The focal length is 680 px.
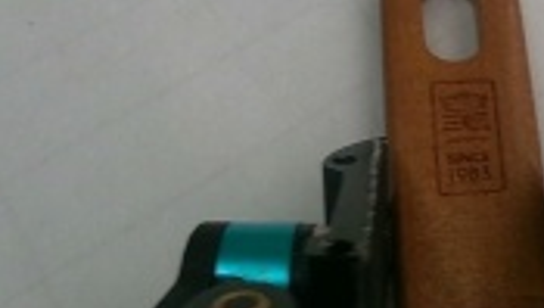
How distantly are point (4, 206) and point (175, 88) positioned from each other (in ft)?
0.114

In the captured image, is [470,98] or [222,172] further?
[222,172]

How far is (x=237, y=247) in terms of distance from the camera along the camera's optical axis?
0.075m

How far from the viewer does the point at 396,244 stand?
89 millimetres

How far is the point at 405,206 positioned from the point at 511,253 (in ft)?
0.050

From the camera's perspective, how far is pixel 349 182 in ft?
0.274

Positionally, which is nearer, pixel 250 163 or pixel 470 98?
pixel 470 98

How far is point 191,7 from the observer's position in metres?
0.135

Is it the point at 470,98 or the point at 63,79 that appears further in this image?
the point at 63,79

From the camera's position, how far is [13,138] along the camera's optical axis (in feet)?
0.428

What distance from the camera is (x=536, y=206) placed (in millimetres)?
86

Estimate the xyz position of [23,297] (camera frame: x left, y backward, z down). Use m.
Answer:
(0.039, -0.118, 0.023)

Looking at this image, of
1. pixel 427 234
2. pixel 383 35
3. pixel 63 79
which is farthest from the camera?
pixel 63 79

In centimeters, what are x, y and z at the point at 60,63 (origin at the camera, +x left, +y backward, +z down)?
(3.8, -13.5, -1.7)

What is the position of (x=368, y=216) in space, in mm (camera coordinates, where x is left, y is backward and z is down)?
(-11, -74, 7)

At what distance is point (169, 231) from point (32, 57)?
0.045m

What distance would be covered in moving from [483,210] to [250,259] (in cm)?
3.3

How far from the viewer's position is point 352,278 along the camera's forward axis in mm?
67

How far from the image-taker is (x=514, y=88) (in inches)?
3.65

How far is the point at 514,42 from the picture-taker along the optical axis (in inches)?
3.80

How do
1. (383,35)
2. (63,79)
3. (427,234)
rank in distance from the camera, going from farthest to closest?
1. (63,79)
2. (383,35)
3. (427,234)

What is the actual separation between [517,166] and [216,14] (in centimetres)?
6.9
